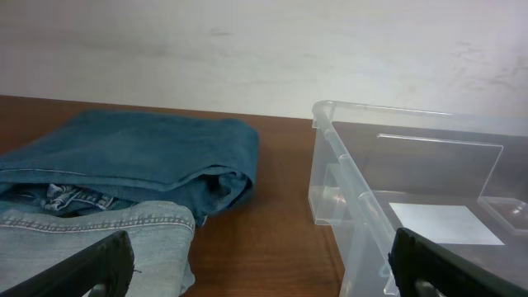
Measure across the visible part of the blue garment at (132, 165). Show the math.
Real size ≈ 29.6 cm
Opposite edges: (5, 155), (255, 175)
Apparent size = √((255 − 5)² + (175 − 155)²) = 251 px
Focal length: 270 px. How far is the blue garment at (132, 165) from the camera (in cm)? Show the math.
Distance from the camera = focal length × real size / apparent size = 270 × 29.6 / 251 = 31.8 cm
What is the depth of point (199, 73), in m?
0.58
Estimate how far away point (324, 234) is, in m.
0.33
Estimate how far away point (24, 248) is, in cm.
22.1
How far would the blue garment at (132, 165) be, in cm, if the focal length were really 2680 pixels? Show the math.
Distance from the camera = focal length × real size / apparent size = 2680 × 29.6 / 251 = 316.0 cm
